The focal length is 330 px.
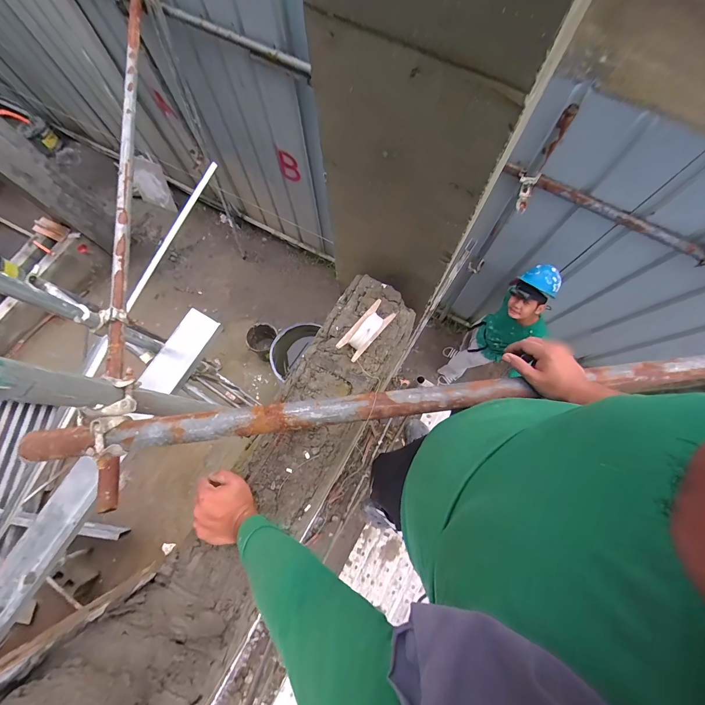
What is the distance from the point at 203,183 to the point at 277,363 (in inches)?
49.34

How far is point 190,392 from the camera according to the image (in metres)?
1.343

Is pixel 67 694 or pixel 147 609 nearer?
pixel 67 694

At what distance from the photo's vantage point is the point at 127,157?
1300 millimetres

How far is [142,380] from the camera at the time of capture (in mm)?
1339

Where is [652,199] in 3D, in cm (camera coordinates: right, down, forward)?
(118.4, -60.4, 128.0)

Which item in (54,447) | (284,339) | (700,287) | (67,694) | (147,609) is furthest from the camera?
(284,339)

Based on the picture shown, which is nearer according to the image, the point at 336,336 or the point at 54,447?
the point at 54,447

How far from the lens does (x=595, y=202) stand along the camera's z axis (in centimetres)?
138.3

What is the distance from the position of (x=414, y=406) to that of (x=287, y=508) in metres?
0.338

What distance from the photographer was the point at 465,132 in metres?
0.447

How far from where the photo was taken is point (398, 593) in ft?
4.325

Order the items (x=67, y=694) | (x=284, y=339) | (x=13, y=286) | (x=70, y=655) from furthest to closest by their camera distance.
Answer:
(x=284, y=339)
(x=13, y=286)
(x=70, y=655)
(x=67, y=694)

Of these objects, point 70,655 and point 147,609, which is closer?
point 70,655

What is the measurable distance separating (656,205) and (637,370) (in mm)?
1128

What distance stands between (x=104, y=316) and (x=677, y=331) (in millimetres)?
2767

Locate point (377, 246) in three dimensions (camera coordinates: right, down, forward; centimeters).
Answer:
(5.8, -24.2, 74.2)

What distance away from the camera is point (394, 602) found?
130.5cm

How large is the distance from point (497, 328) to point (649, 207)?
89.6 centimetres

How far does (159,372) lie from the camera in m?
1.360

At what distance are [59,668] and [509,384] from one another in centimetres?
75.1

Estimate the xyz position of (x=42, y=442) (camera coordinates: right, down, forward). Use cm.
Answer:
(-46.7, 13.6, 49.0)

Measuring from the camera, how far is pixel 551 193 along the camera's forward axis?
4.846 ft
